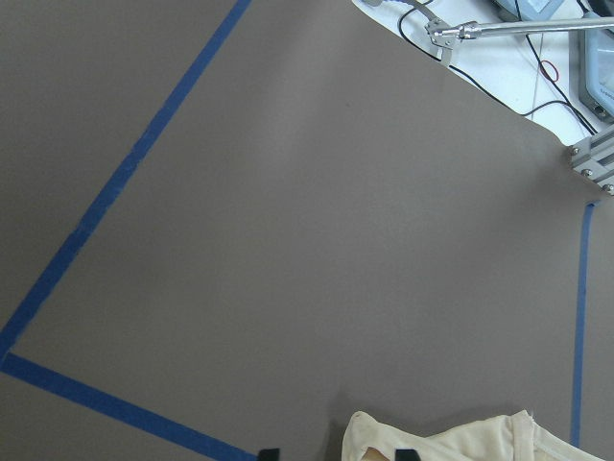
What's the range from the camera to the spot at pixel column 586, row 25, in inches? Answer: 27.9 inches.
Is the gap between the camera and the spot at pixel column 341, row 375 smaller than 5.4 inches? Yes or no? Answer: No.
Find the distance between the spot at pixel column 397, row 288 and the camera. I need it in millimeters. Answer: 340 millimeters.
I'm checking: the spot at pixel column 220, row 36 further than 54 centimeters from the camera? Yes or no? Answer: No.
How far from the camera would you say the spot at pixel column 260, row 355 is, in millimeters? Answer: 283 millimeters.
